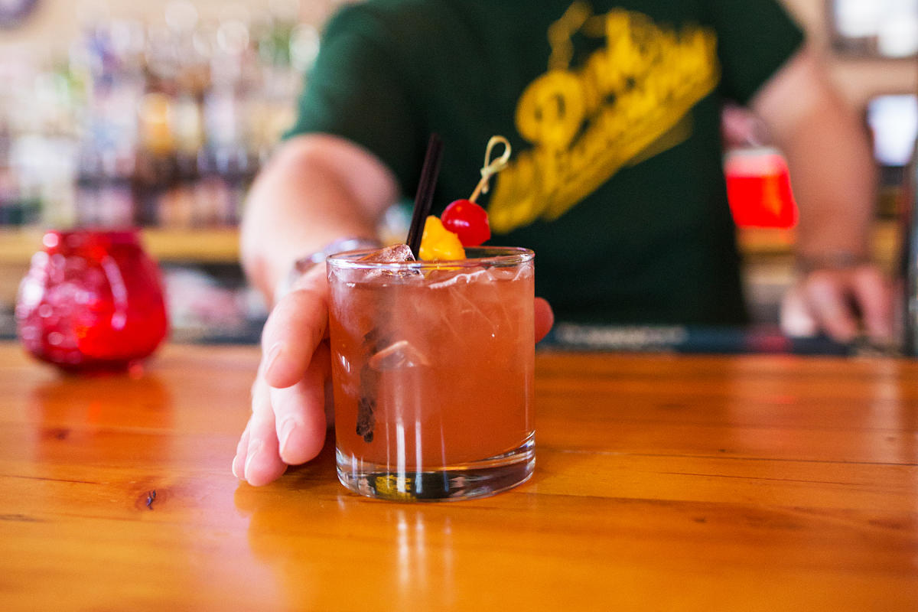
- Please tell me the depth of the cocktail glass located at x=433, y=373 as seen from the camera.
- 18.0 in
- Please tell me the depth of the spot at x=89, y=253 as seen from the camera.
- 28.1 in
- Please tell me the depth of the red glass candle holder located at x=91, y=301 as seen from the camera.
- 27.8 in
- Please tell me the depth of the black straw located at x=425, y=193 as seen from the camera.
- 18.8 in
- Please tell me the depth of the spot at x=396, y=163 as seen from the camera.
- 39.2 in
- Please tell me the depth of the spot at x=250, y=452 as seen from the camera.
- 18.9 in
